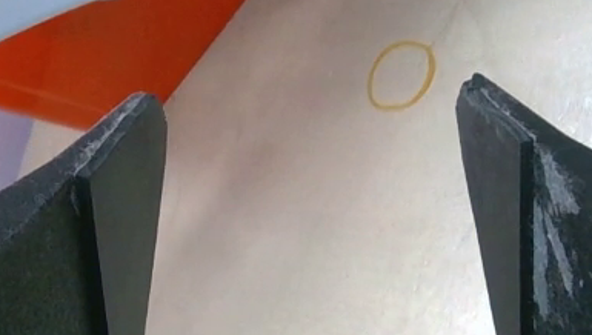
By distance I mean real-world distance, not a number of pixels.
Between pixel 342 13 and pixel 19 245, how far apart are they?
38.1cm

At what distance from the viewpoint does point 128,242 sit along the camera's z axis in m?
0.120

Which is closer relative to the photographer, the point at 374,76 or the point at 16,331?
the point at 16,331

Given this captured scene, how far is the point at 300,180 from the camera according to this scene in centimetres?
41.9

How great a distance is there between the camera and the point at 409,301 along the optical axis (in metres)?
0.327

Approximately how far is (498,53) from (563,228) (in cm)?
26.6

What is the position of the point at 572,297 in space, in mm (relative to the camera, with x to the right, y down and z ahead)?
(34, 16, 82)

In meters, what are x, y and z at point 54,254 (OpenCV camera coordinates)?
(-0.033, 0.012, 0.092)

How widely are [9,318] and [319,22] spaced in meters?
0.399

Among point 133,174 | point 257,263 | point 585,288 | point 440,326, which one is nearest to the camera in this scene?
point 585,288

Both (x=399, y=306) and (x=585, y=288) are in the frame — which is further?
(x=399, y=306)

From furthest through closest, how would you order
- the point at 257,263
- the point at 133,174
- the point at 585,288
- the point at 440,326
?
the point at 257,263, the point at 440,326, the point at 133,174, the point at 585,288

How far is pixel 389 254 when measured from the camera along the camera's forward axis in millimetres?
346

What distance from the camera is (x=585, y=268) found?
78mm

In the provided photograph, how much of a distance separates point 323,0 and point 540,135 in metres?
0.382

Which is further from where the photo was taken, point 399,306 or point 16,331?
point 399,306

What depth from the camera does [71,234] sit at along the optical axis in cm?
9.7

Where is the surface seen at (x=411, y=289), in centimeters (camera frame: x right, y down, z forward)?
(5.7, 6.0, 32.8)

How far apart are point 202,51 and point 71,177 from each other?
1.551 ft

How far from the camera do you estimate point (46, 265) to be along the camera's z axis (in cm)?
8.9

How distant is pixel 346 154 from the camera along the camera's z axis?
15.53 inches

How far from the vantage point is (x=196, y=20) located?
0.537 meters

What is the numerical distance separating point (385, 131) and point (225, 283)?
154 mm
